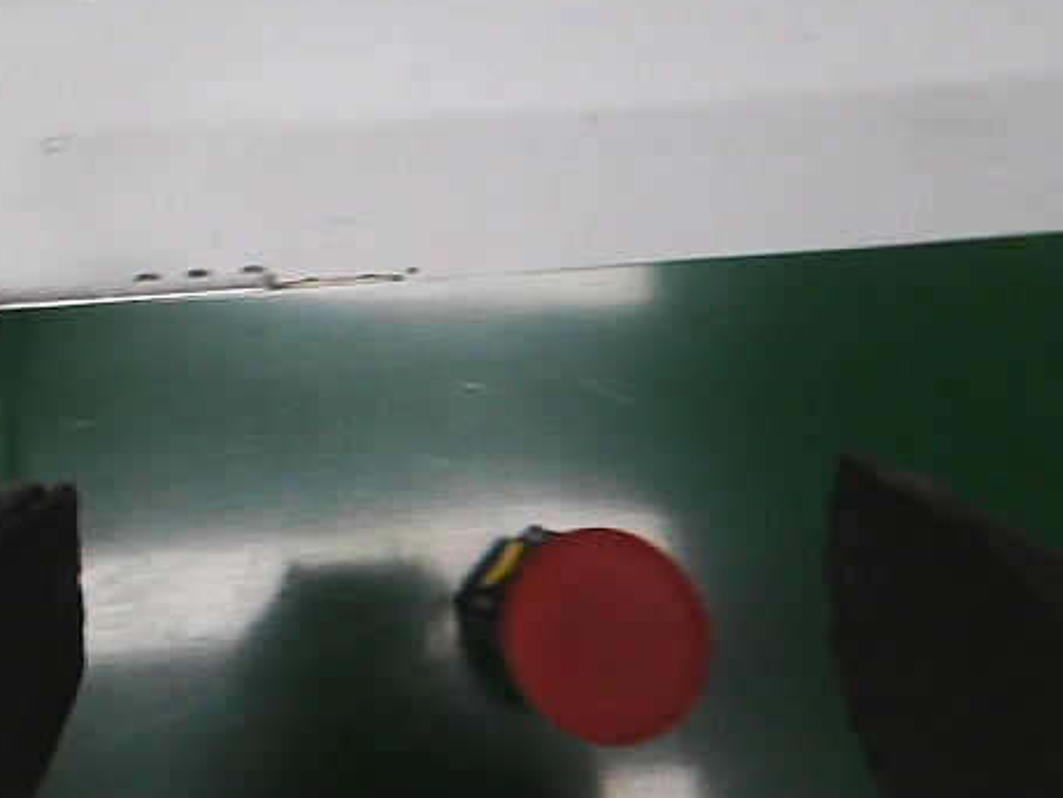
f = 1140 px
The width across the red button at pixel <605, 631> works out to 0.04 meters.
